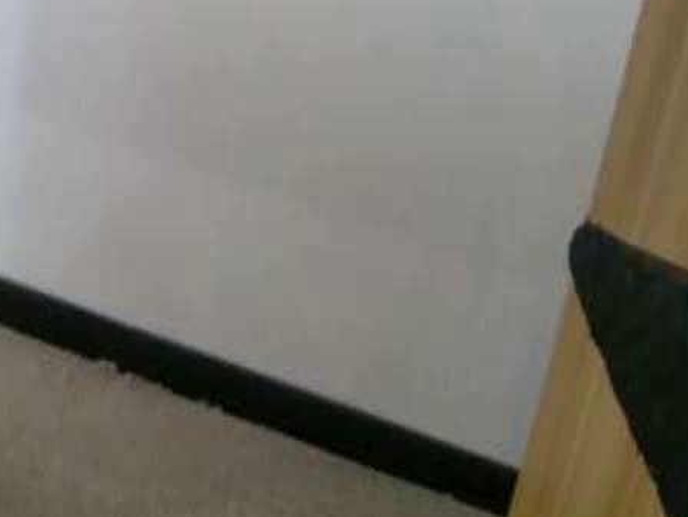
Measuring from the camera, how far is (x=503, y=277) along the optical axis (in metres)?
0.96

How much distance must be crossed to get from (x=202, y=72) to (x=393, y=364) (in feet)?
1.23

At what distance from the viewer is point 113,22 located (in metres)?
0.93

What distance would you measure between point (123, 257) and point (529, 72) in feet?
1.77

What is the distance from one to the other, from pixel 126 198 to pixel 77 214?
0.07 metres

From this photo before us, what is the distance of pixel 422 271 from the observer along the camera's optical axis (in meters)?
0.96

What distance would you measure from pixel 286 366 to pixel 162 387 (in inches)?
6.74

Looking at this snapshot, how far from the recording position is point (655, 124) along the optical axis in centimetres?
54.5

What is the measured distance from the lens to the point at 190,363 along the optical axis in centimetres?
99.2

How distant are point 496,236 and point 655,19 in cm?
37.7

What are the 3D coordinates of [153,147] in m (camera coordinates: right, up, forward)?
(-0.251, 0.110, 0.954)

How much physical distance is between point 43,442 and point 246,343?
297mm

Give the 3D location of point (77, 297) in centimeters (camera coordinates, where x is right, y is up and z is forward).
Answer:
(-37.3, -4.1, 99.5)

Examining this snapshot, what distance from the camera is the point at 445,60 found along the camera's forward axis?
91.5 centimetres

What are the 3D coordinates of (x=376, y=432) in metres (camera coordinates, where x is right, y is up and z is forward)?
(0.039, -0.171, 0.999)

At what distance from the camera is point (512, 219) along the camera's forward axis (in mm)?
947

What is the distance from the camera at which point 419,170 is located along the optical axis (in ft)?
3.09

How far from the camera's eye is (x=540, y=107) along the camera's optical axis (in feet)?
3.02
